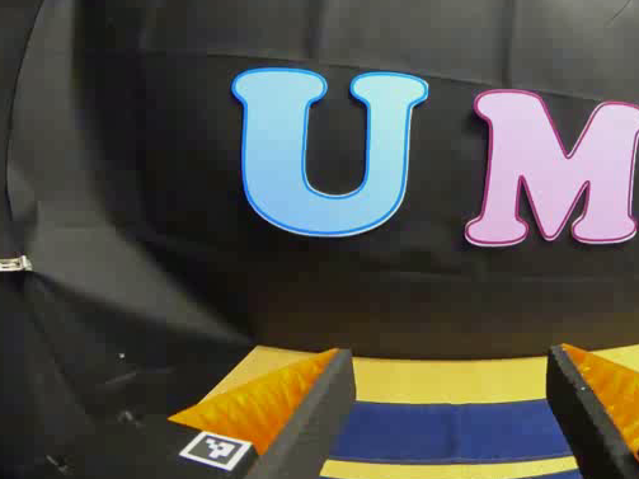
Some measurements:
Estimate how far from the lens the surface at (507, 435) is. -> 513mm.
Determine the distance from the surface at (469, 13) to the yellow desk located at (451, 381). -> 778mm.
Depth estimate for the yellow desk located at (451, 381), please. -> 704mm.
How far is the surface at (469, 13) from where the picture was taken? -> 576mm.
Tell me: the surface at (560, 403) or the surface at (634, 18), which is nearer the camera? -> The surface at (560, 403).
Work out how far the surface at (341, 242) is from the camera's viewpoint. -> 712mm.
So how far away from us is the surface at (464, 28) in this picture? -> 584mm.
